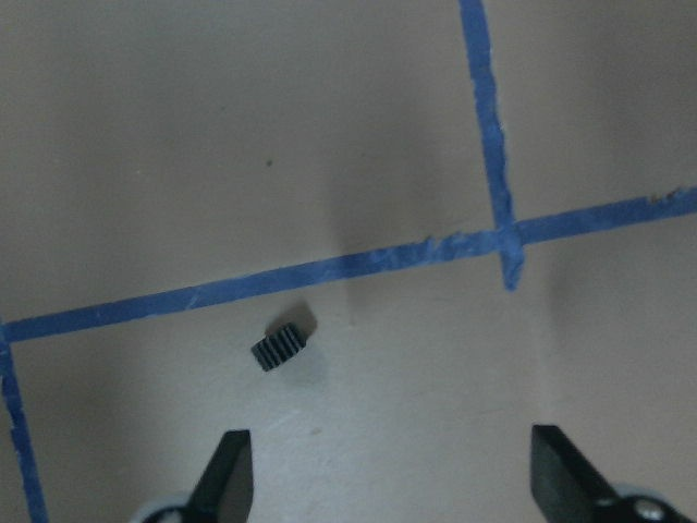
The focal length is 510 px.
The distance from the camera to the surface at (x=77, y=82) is 0.228 m.
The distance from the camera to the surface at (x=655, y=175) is 0.200 m.
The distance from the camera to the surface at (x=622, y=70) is 0.199 m.
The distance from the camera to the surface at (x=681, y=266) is 0.202 m.
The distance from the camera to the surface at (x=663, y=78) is 0.197 m.
